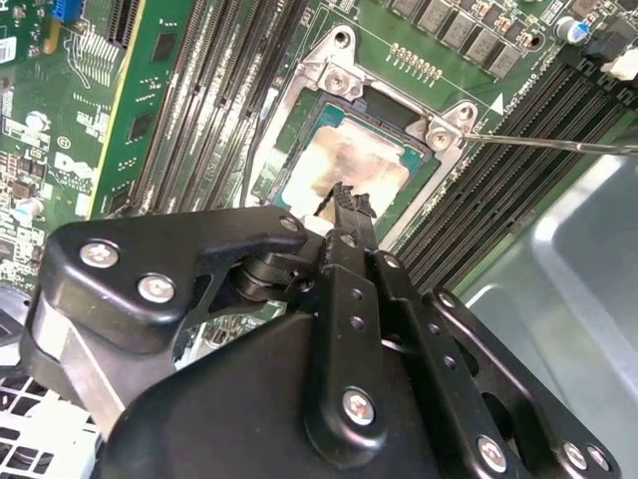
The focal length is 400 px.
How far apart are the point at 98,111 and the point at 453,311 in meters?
0.15

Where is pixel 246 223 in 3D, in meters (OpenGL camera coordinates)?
(-0.018, 0.004, -0.104)

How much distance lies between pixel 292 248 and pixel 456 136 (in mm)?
88

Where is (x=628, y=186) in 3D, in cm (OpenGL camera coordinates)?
(12.3, 2.0, -15.5)

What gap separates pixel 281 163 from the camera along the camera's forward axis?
164 millimetres

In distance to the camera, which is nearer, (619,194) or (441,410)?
(441,410)

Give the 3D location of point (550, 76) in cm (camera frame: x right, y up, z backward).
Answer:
(8.6, 5.9, -14.4)

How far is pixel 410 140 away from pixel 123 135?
106 mm

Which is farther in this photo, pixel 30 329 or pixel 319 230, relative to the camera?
pixel 319 230

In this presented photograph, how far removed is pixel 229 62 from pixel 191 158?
0.04 metres

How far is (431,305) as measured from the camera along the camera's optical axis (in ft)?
0.38

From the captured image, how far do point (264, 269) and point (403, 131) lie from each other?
0.283 feet

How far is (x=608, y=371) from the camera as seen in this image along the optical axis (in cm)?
13.3

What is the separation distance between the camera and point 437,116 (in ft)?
0.50

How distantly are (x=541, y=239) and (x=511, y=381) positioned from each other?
0.347 ft

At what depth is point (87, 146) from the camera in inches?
6.41

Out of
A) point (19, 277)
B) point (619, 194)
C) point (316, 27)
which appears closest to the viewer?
point (316, 27)

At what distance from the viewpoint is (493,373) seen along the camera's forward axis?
10.0 cm

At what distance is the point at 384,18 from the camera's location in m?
0.14

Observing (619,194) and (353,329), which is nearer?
(353,329)

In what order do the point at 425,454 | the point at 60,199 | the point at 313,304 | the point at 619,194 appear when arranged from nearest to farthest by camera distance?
the point at 425,454
the point at 313,304
the point at 619,194
the point at 60,199

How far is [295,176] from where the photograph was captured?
0.533 feet

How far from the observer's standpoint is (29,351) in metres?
0.07
